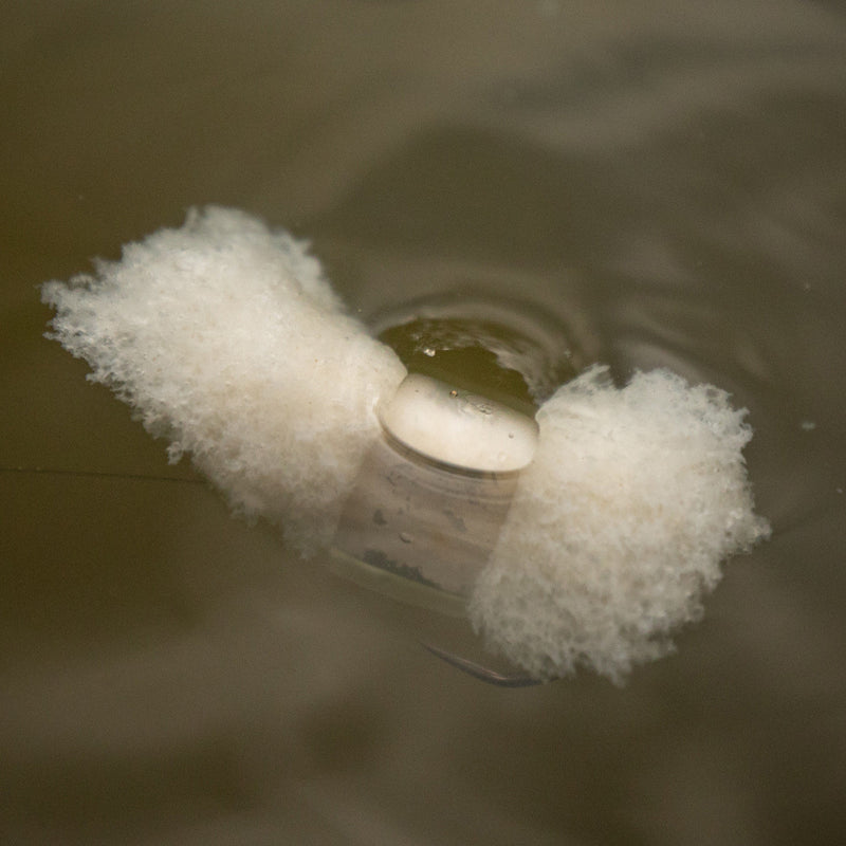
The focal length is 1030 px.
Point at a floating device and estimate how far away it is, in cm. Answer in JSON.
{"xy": [428, 445], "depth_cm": 6.2}
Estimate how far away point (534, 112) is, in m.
0.069
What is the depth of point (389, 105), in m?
0.069
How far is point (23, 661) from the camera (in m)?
0.062
